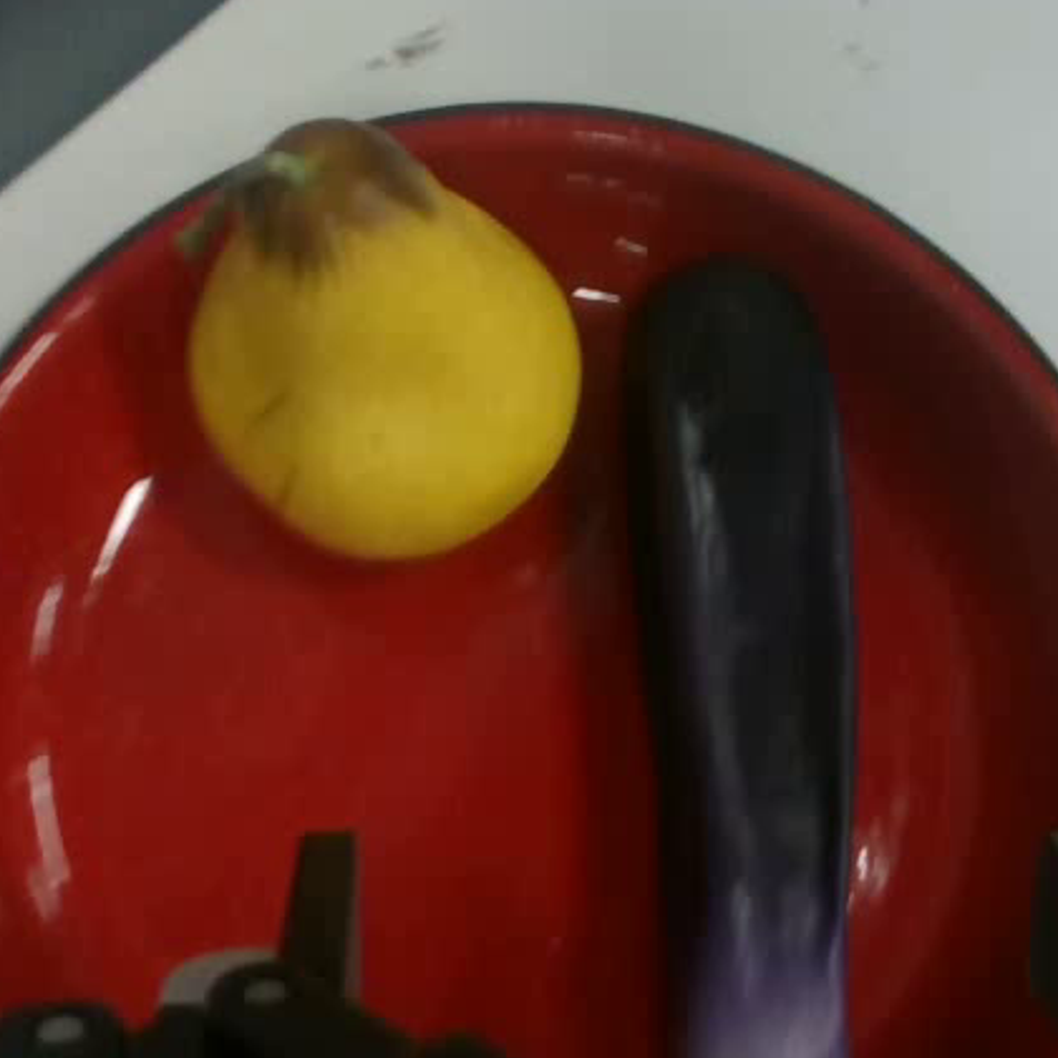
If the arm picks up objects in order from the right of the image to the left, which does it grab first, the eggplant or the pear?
The eggplant.
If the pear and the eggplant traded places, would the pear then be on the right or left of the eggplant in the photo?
Right.
